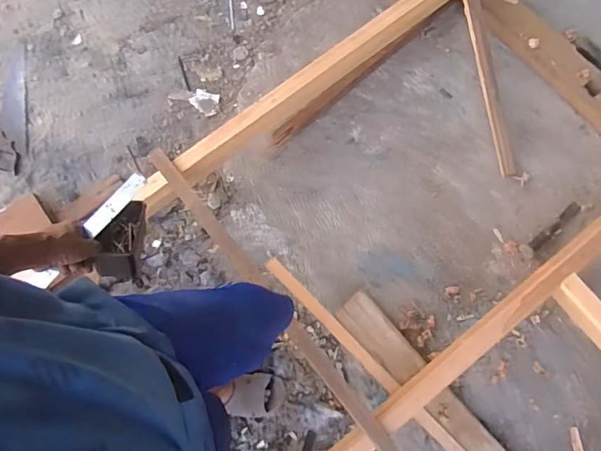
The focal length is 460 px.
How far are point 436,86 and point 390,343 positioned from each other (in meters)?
0.861

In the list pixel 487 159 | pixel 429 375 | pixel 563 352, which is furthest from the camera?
pixel 487 159

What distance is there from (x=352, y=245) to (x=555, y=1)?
3.535 ft

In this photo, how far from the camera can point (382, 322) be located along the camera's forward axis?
4.356ft

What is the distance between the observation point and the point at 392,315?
1352 millimetres

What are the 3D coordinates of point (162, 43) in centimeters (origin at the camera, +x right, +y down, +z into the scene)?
(-46.1, -60.9, 155.0)

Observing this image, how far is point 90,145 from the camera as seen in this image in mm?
1478

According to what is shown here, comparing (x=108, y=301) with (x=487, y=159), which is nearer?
(x=108, y=301)

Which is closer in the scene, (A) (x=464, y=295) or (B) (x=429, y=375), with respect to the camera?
(B) (x=429, y=375)

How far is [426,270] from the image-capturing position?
1.399 m

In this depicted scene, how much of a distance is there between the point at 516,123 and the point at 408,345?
0.818 meters

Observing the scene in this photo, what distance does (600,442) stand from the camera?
1297 mm

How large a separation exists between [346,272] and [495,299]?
1.492 ft

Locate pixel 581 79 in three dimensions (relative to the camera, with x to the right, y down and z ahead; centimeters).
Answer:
(90.8, -47.1, 147.4)

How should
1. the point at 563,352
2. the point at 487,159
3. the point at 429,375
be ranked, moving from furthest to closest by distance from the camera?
the point at 487,159 → the point at 563,352 → the point at 429,375

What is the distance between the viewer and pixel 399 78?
5.115ft

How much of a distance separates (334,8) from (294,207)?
0.743m

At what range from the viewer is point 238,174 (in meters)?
1.473

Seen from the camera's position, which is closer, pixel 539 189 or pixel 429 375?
pixel 429 375

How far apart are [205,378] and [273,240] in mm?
694

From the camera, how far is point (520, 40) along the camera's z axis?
1514mm

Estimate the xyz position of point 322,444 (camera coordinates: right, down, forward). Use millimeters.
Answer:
(63, 619, 1303)

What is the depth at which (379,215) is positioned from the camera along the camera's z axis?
1462 mm
